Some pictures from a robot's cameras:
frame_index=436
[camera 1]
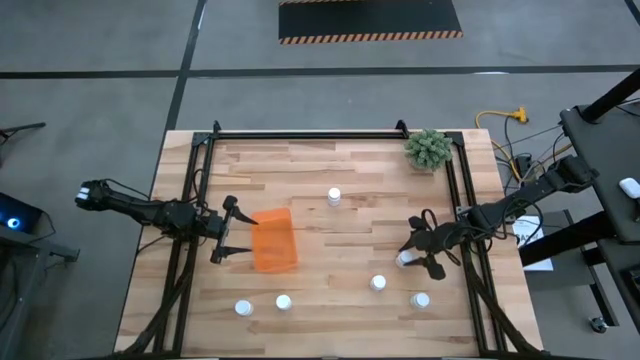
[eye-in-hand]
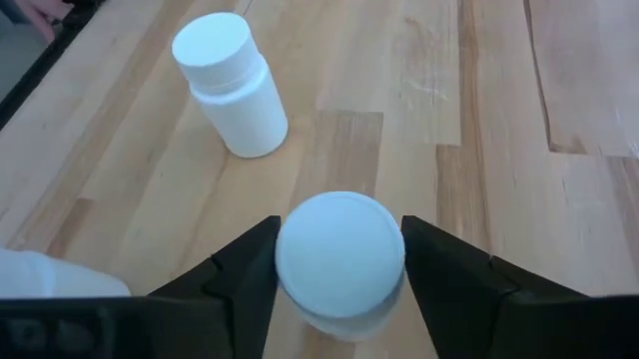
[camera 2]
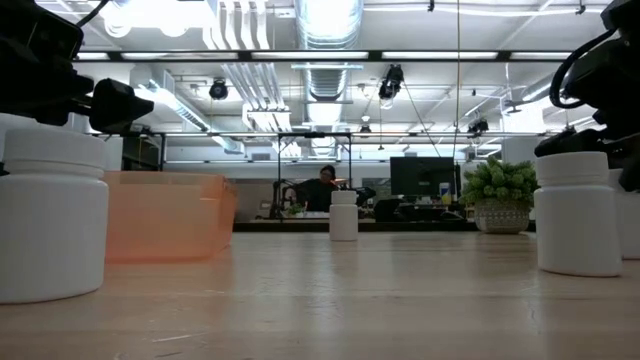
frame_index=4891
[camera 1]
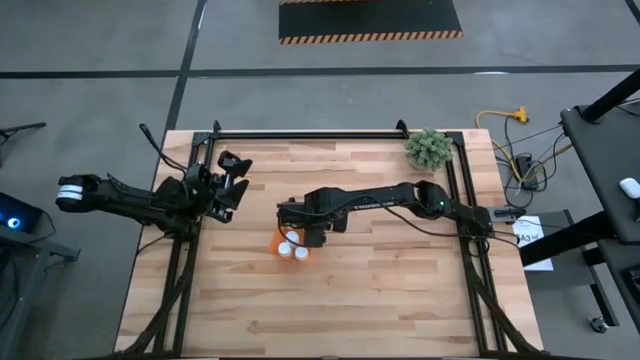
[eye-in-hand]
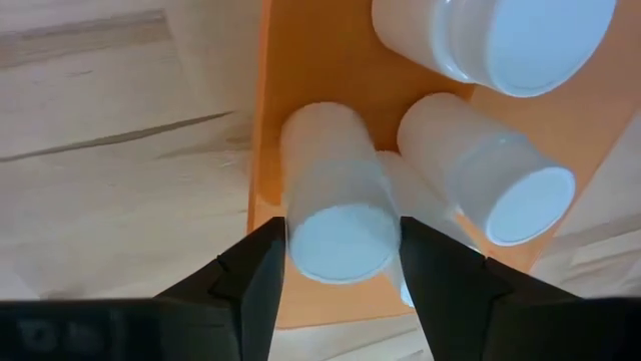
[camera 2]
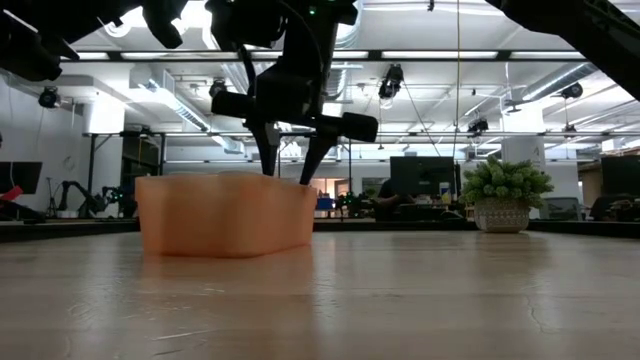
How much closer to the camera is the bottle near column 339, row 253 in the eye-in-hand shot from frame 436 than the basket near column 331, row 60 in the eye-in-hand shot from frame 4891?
2.2 inches
